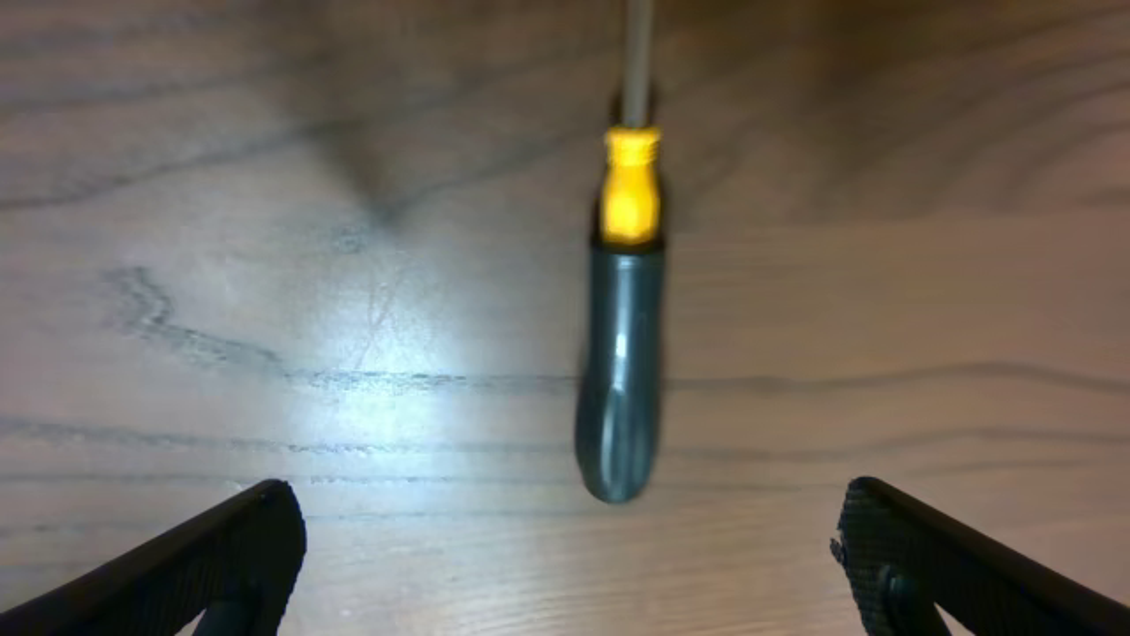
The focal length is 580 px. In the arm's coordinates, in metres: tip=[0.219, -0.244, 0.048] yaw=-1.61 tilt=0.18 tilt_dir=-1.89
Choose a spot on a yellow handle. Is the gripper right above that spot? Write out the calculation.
Yellow handle: at (629, 202)
Going straight down, the gripper lands at: (520, 344)
Error right in the image ≈ 0.022 m
Error up in the image ≈ 0.041 m
Image right, in the arm's axes = (cos(yaw), sin(yaw)) = (cos(-1.61), sin(-1.61)) = (-0.039, -0.999)
Image up, in the arm's axes = (-sin(yaw), cos(yaw)) = (0.999, -0.039)
Move = error right × image right + error up × image up = 0.022 × (-0.039, -0.999) + 0.041 × (0.999, -0.039) = (0.040, -0.024) m
New position = tip + move = (0.219, -0.244) + (0.040, -0.024) = (0.259, -0.268) m
Distance to move = √(0.040² + (-0.024)²) = 0.047 m
Lined up (within 0.02 m)? 0.047 ≥ 0.02, so no
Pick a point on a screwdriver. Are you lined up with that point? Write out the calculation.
Screwdriver: at (618, 403)
Going straight down, the gripper lands at: (520, 344)
Error right in the image ≈ 0.022 m
Error up in the image ≈ -0.008 m
Image right, in the arm's axes = (cos(yaw), sin(yaw)) = (cos(-1.61), sin(-1.61)) = (-0.039, -0.999)
Image up, in the arm's axes = (-sin(yaw), cos(yaw)) = (0.999, -0.039)
Move = error right × image right + error up × image up = 0.022 × (-0.039, -0.999) + (-0.008) × (0.999, -0.039) = (-0.009, -0.022) m
New position = tip + move = (0.219, -0.244) + (-0.009, -0.022) = (0.210, -0.266) m
Distance to move = √((-0.009)² + (-0.022)²) = 0.024 m
Lined up (within 0.02 m)? 0.024 ≥ 0.02, so no
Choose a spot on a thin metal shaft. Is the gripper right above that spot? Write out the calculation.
Thin metal shaft: at (638, 52)
Going straight down, the gripper lands at: (520, 344)
Error right in the image ≈ 0.025 m
Error up in the image ≈ 0.069 m
Image right, in the arm's axes = (cos(yaw), sin(yaw)) = (cos(-1.61), sin(-1.61)) = (-0.039, -0.999)
Image up, in the arm's axes = (-sin(yaw), cos(yaw)) = (0.999, -0.039)
Move = error right × image right + error up × image up = 0.025 × (-0.039, -0.999) + 0.069 × (0.999, -0.039) = (0.068, -0.028) m
New position = tip + move = (0.219, -0.244) + (0.068, -0.028) = (0.287, -0.272) m
Distance to move = √(0.068² + (-0.028)²) = 0.074 m
Lined up (within 0.02 m)? 0.074 ≥ 0.02, so no
